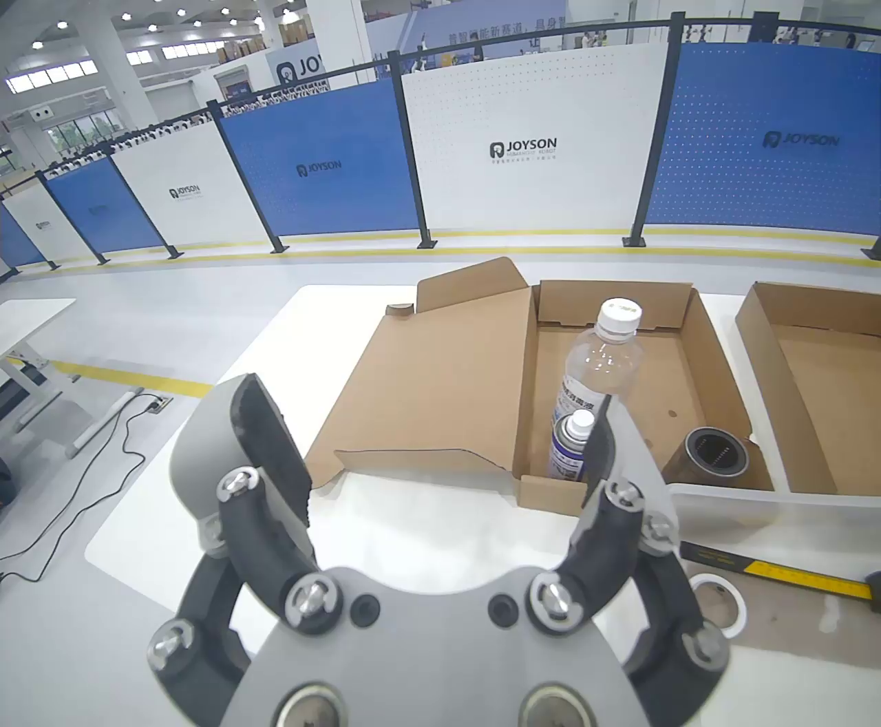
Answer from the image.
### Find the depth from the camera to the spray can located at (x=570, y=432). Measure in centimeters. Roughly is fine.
About 28 centimeters

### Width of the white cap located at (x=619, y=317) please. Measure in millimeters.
About 30 millimeters

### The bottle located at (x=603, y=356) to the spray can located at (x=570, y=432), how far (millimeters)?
About 69 millimeters

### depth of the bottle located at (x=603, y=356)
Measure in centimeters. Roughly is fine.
About 27 centimeters

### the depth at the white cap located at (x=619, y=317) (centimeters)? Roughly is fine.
About 25 centimeters

